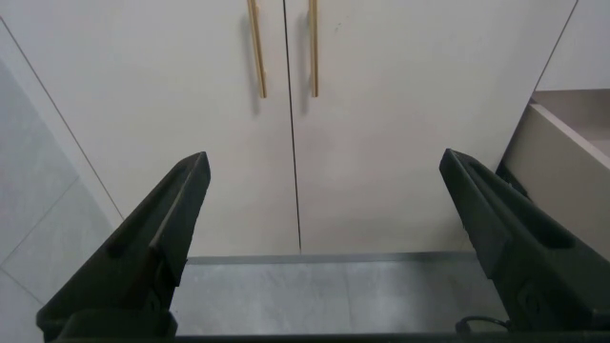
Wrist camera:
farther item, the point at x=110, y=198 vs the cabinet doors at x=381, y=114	the point at x=110, y=198
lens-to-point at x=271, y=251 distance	32 inches
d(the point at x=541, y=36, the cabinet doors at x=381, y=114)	10 inches
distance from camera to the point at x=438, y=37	18 inches
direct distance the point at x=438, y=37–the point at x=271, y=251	24 inches
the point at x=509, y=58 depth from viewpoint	19 inches
